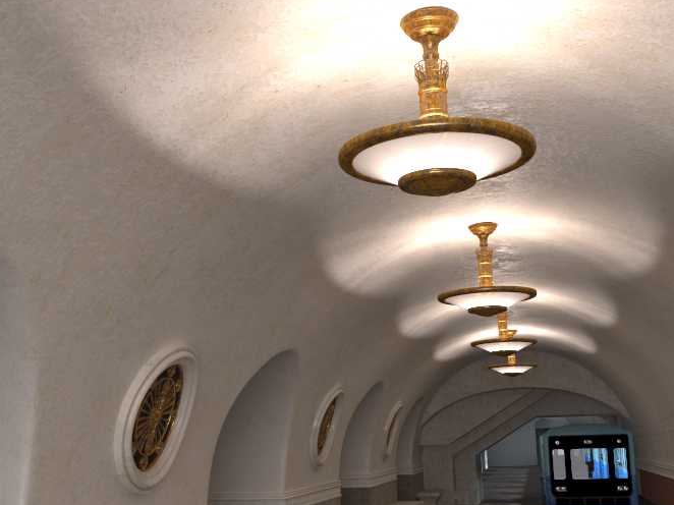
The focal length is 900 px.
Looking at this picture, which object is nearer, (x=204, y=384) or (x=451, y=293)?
(x=204, y=384)

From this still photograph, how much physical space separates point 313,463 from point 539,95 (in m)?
7.99

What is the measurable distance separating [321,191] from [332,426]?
698 centimetres

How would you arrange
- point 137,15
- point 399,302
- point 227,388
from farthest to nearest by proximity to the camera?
point 399,302, point 227,388, point 137,15

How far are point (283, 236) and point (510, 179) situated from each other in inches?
79.2

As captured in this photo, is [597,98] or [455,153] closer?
[455,153]

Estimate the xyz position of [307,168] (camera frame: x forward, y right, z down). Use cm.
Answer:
(651, -21, -60)

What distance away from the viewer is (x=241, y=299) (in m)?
7.84

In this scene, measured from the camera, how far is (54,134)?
436 centimetres

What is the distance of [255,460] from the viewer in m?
11.3

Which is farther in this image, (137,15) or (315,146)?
(315,146)

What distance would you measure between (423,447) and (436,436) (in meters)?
0.87

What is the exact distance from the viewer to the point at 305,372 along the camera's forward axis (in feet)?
36.2

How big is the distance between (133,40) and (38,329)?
1.96 m

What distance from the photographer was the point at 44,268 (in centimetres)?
501

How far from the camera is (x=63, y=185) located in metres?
4.71

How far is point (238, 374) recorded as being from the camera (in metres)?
8.81

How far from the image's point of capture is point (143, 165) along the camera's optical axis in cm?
514

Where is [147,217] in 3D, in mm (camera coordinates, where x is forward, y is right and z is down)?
(5603, -1181, -218)

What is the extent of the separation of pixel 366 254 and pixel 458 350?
10989 millimetres

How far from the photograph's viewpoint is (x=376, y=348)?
1368 cm

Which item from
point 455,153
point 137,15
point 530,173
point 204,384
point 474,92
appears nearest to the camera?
point 137,15

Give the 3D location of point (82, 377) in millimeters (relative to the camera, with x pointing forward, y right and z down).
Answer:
(5936, -1687, 828)
